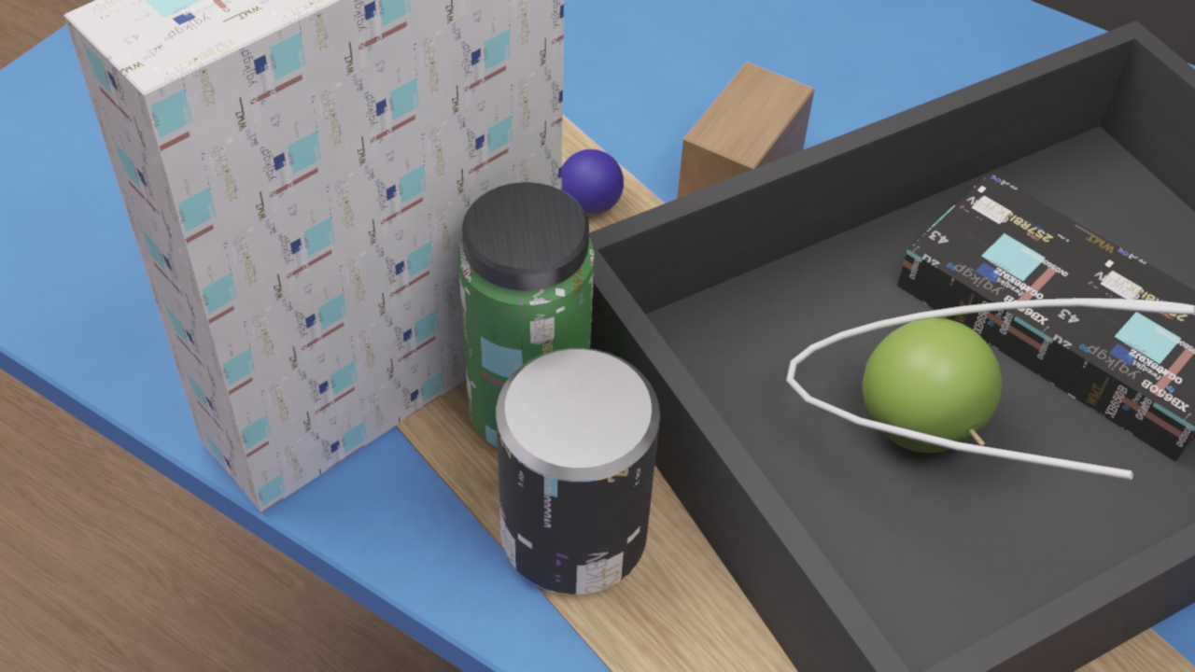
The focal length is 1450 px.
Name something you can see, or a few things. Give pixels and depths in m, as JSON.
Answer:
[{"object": "block", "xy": [745, 128], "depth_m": 0.842}, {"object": "box", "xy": [316, 199], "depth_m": 0.620}]

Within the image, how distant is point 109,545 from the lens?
1457 millimetres

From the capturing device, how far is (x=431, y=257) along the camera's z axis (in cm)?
70.4

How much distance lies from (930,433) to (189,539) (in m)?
0.948

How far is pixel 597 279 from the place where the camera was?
74.7 cm

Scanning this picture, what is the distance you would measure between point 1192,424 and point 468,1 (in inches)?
16.93

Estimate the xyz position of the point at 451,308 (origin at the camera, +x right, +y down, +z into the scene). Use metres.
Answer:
(-0.075, -0.014, 0.743)

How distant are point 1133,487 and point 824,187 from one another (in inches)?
9.19

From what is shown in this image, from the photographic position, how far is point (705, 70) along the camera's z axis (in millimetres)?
970

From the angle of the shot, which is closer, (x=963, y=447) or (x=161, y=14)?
(x=161, y=14)

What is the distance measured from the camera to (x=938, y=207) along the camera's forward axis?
888mm

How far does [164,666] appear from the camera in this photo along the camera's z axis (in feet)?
4.514

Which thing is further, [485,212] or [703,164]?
[703,164]

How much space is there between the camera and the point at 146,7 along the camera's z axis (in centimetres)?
55.1

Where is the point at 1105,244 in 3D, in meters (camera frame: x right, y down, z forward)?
(0.290, -0.052, 0.827)

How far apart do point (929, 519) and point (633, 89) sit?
36.3 centimetres

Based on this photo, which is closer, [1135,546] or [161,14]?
[161,14]

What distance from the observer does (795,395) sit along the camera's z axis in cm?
79.4
